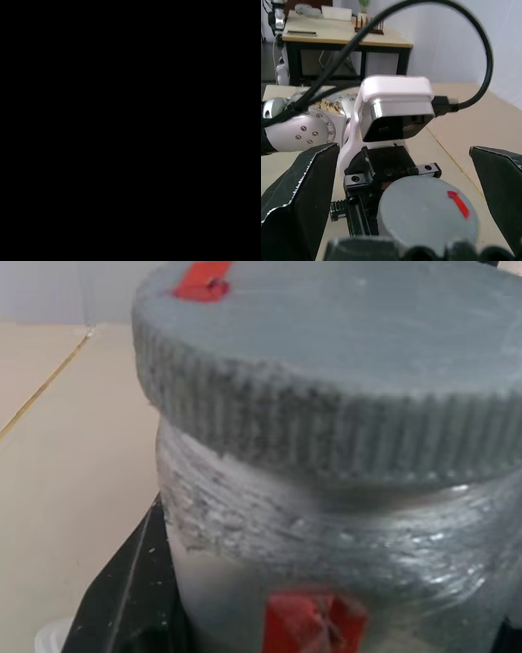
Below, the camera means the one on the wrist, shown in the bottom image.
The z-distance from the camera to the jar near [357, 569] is 54 millimeters.
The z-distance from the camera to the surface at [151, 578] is 64 millimeters.
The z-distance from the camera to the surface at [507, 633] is 62 millimeters.
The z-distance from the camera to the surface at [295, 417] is 50 millimeters.
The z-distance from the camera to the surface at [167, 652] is 60 millimeters.
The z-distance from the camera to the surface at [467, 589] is 56 millimeters.
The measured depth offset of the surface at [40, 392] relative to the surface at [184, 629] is 386 millimeters.
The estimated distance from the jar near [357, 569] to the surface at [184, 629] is 24 millimeters.
